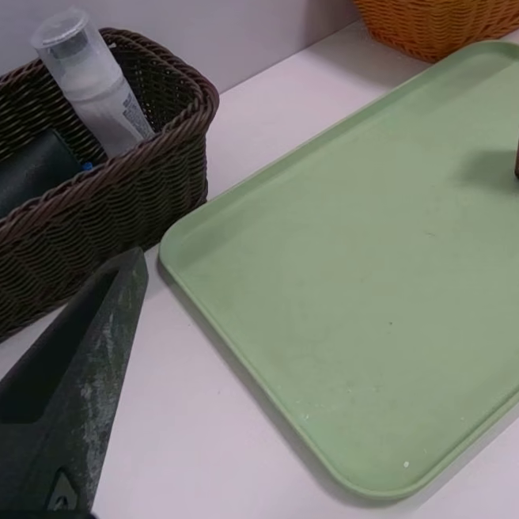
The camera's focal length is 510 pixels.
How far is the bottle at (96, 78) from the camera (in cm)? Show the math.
Actual span ≈ 3.9 cm
Endpoints: (67, 98), (118, 65)
Span in the image = sqrt((118 - 67)^2 + (98 - 65)^2) = 61 px
Depth = focal length * actual span / span in the image = 510 * 3.9 / 61 = 32.6 cm
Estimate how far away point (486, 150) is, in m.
0.406
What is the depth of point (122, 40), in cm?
43.2
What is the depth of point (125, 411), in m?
0.322
